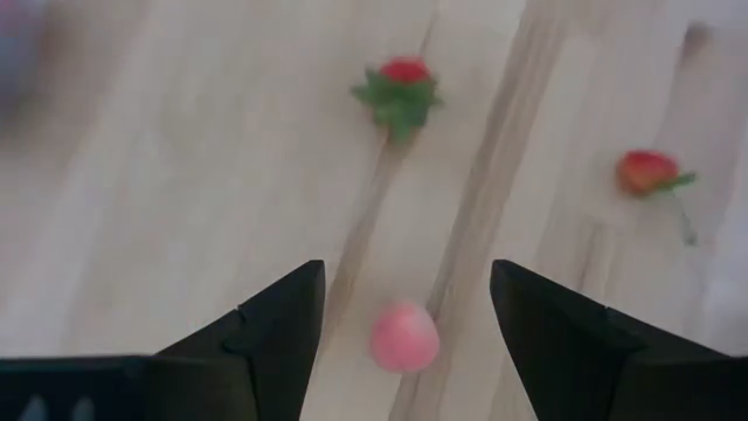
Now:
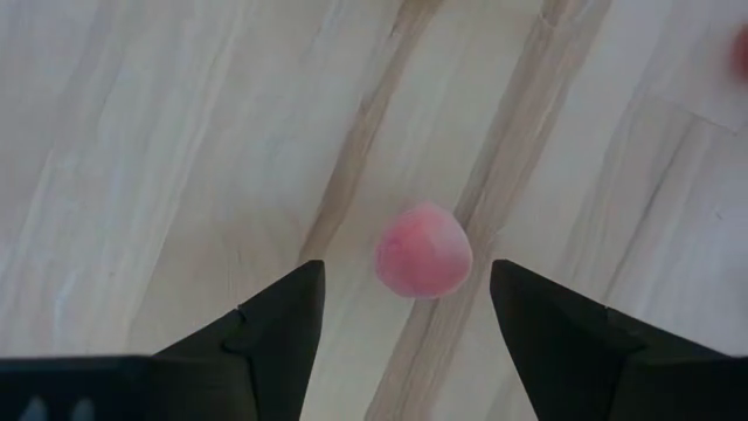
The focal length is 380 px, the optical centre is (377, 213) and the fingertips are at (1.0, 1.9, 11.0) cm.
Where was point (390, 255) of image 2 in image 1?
[380, 339]
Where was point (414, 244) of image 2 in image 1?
[395, 329]
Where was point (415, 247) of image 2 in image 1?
[396, 331]
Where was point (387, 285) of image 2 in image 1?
[379, 363]
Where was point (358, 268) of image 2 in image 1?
[357, 349]
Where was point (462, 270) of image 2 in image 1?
[433, 348]
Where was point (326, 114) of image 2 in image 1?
[330, 233]
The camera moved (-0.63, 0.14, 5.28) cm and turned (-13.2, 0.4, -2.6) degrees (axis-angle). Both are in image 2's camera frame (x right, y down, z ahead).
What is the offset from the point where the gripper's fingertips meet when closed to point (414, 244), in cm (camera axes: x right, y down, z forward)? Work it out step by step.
Same point in image 1: (395, 329)
Lens distortion: small
With the camera's turn undone = (395, 329) rotated by (13.2, -0.4, 2.6) degrees = (389, 239)
Disparity in x = 389 − 414 = -25 px
Pixels from centre = 389 − 377 = 12 px
Depth = (focal length × move right − pixels from centre × move ahead) / disparity = (380 × (-0.63) − 12 × 5.28) / (-25) = (-239.4 − 63.36) / (-25) = -302.76 / (-25) = 12.1 cm
Right of the camera = (x − centre x) × depth / focal length = (414 − 377) × 12.1 / 380 = 1.2 cm
Down from the camera = (y − centre y) × depth / focal length = (244 − 213) × 12.1 / 380 = 1.0 cm
Offset = (right, down, depth) − fingertips = (1.2, 1.0, 12.1) − (1.0, 1.9, 11.0) = (0.2, -0.9, 1.1) cm
Between the fingers? maybe
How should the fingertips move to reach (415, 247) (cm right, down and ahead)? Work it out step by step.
Same point in image 1: (396, 331)
Lens distortion: small
With the camera's turn undone = (396, 331) rotated by (13.2, -0.4, 2.6) degrees = (389, 241)
Disparity in x = 389 − 415 = -26 px
Pixels from centre = 389 − 377 = 12 px
Depth = (focal length × move right − pixels from centre × move ahead) / disparity = (380 × (-0.63) − 12 × 5.28) / (-26) = (-239.4 − 63.36) / (-26) = -302.76 / (-26) = 11.6 cm
Right of the camera = (x − centre x) × depth / focal length = (415 − 377) × 11.6 / 380 = 1.2 cm
Down from the camera = (y − centre y) × depth / focal length = (247 − 213) × 11.6 / 380 = 1.0 cm
Offset = (right, down, depth) − fingertips = (1.2, 1.0, 11.6) − (1.0, 1.9, 11.0) = (0.2, -0.9, 0.6) cm
Between the fingers? maybe
